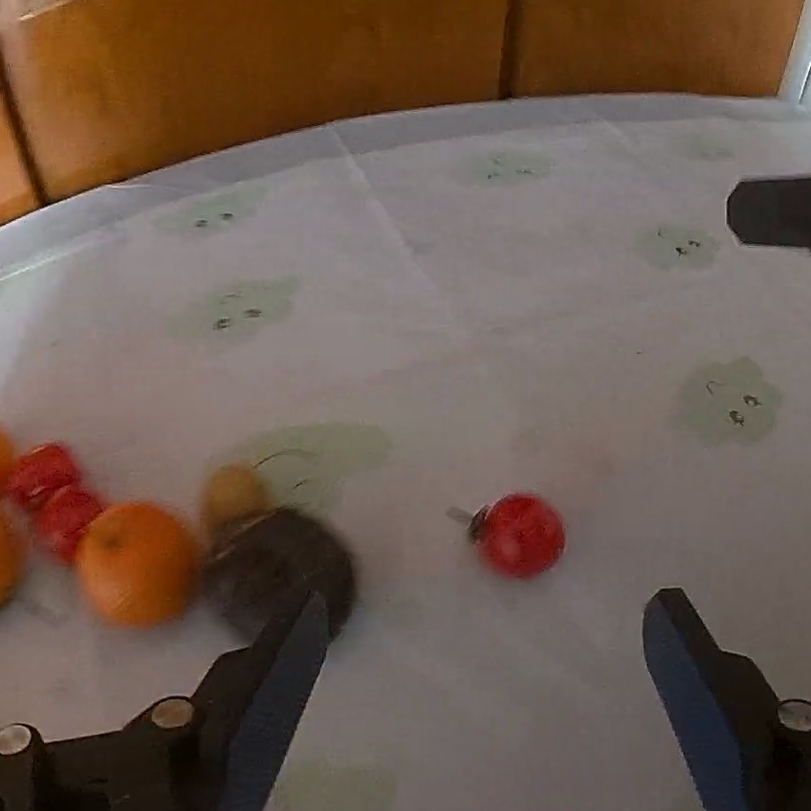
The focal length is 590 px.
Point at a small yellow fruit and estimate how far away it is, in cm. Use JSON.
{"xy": [235, 491], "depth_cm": 17.6}
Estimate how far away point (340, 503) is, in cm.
19.7
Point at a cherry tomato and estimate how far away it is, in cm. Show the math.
Position in the image: (516, 534)
Endpoints: (480, 557), (559, 515)
Size in pixels = sqrt((559 - 480)**2 + (557 - 515)**2) = 89 px
Real size ~ 2.7 cm
Depth = focal length * real size / size in pixels = 590 * 2.7 / 89 = 17.9 cm
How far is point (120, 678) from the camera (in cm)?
14.8
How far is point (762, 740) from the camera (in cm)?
6.6
